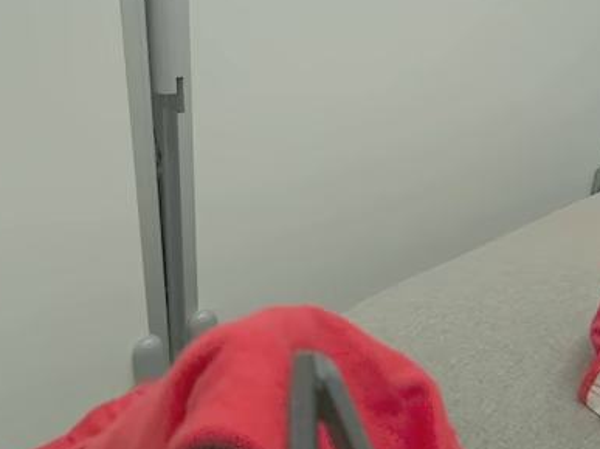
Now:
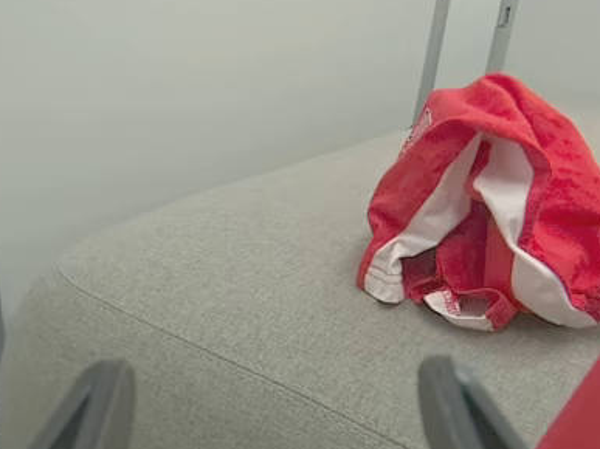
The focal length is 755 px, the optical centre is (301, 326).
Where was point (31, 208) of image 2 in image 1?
[248, 279]
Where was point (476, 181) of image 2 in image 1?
out of view
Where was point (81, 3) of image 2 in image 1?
[295, 96]
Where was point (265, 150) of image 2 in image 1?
[455, 204]
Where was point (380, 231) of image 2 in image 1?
out of view
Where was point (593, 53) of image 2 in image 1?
out of view
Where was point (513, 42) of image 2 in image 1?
out of view
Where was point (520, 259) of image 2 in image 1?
out of view
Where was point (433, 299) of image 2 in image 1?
out of view
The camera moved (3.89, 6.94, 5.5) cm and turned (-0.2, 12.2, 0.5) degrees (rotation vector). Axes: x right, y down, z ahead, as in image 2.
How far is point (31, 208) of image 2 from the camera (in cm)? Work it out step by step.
In image 1: (248, 279)
Lens distortion: small
Corrected for the turn = (248, 279) rotated by (0.2, -12.2, -0.5) degrees = (81, 276)
Parallax in y = 276 - 208 = 68 px
Pixels from centre = 276 - 326 = -50 px
Depth = (focal length * move down - pixels from centre * move ahead) / parallax = (755 * 6.94 - (-50) * 5.5) / 68 = (5239.7 - (-275)) / 68 = 5514.7 / 68 = 81.1 cm
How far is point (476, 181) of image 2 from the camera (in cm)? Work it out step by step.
In image 1: out of view, so can't triangulate
Depth by eye ~ 41.3 cm
